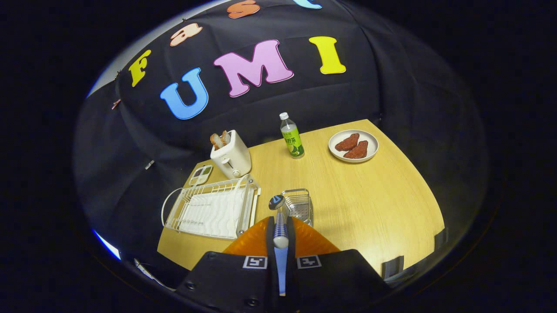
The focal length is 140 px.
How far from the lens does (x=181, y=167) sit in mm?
940

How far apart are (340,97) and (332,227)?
0.751m

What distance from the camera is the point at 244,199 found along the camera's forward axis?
1.278 ft

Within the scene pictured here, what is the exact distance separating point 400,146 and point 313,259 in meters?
1.040

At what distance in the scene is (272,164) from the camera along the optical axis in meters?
0.603

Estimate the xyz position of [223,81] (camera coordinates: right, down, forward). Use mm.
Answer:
(-310, -485, 585)

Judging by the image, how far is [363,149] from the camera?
46.6 cm

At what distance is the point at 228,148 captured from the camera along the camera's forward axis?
523mm

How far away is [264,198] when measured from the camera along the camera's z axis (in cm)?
47.1

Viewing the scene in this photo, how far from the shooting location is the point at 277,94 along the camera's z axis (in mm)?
668

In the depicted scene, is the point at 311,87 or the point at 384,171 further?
the point at 311,87

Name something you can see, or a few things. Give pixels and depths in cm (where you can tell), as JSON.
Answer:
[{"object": "basket", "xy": [298, 204], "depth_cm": 38.3}, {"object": "spoon", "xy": [278, 221]}, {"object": "bottle", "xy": [291, 137], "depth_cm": 51.1}, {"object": "orange plate", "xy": [309, 241], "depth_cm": 9.0}, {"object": "desk", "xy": [370, 200], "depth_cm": 32.9}, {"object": "rack", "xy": [213, 208], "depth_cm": 49.2}]

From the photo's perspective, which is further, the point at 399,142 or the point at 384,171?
the point at 399,142

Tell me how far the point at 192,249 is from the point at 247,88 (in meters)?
0.880

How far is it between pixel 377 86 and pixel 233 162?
981mm

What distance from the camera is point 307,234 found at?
0.101 meters

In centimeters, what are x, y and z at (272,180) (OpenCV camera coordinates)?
(-3.6, 7.8, 53.1)

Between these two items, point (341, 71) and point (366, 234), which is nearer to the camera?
point (366, 234)
